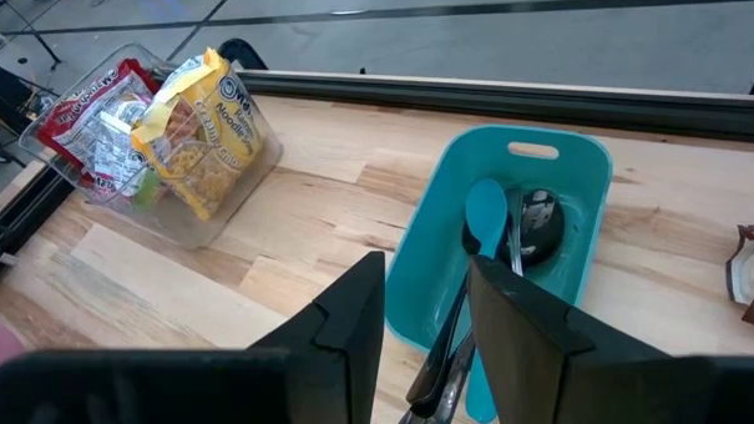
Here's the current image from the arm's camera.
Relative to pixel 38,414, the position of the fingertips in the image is higher.
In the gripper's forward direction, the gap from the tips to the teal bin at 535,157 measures 0.18 m.
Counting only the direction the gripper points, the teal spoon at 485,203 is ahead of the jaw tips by 0.18 m.
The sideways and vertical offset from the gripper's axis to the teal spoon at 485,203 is 0.06 m to the right and 0.05 m down.
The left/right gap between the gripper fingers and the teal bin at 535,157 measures 0.09 m to the right.
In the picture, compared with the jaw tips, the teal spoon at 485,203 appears higher.
